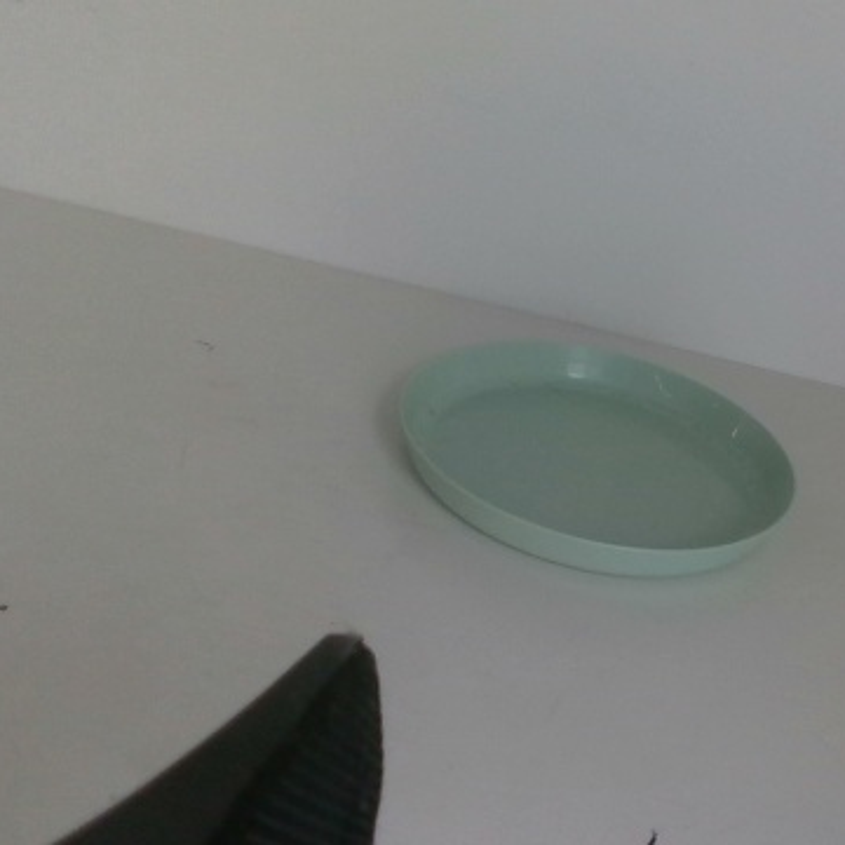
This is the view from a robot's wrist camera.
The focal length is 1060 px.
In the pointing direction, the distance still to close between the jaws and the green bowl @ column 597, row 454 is 14.9 in.
